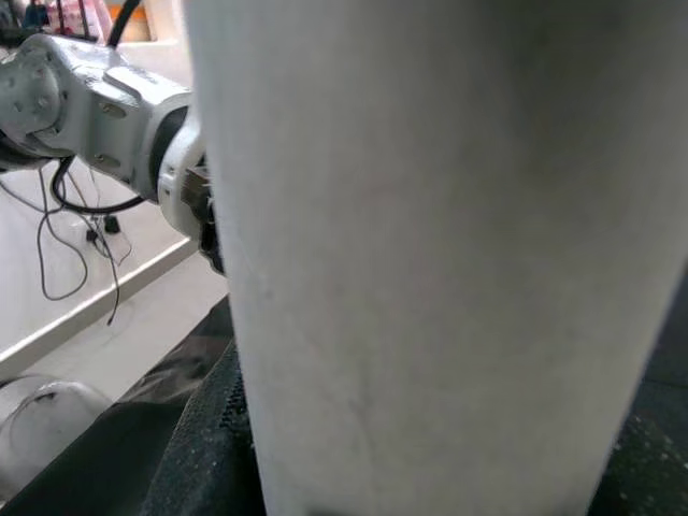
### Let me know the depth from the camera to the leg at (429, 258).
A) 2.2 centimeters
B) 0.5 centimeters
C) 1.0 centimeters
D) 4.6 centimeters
D

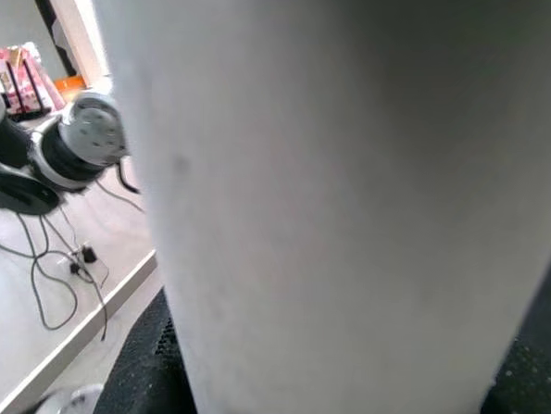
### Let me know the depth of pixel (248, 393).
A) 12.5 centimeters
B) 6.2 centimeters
B

